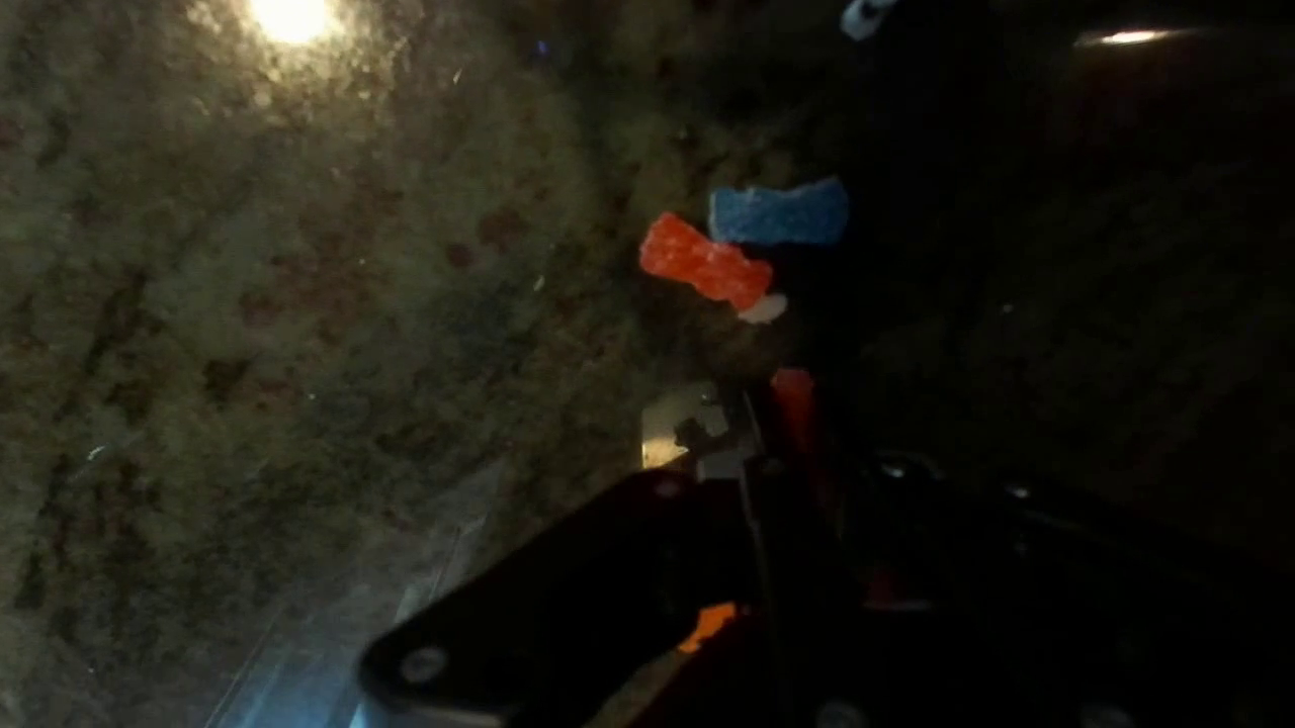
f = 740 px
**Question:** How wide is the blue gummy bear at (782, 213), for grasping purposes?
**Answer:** 1.2 centimetres

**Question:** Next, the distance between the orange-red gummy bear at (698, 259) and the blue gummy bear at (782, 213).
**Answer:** 2.0 centimetres

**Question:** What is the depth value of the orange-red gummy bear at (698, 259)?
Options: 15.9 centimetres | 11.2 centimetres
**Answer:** 15.9 centimetres

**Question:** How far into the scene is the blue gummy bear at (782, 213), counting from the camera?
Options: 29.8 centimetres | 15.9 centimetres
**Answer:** 15.9 centimetres

